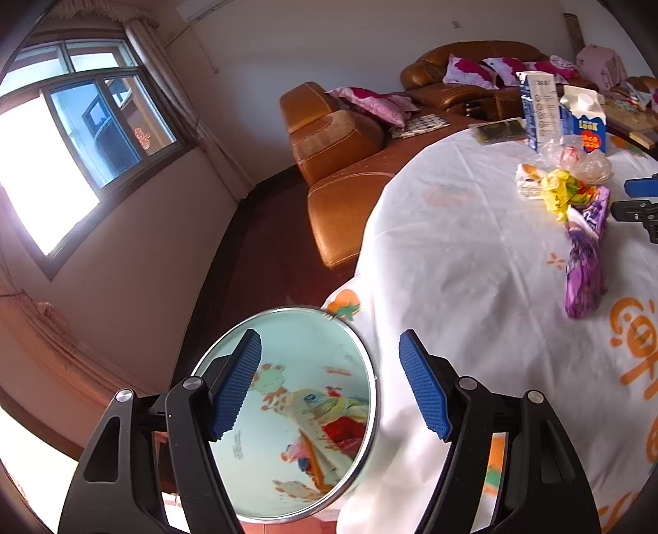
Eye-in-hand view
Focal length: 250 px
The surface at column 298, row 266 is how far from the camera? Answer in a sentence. The depth is 1.45 m.
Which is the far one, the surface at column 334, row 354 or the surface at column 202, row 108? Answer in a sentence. That's the surface at column 202, row 108.
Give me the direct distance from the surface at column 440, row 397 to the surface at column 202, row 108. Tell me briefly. ~2.86 m
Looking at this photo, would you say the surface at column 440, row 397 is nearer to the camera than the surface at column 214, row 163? Yes
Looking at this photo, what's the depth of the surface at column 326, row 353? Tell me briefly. Maybe 0.30 m.
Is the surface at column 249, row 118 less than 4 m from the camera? Yes
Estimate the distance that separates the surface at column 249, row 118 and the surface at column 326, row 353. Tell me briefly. About 2.59 m.
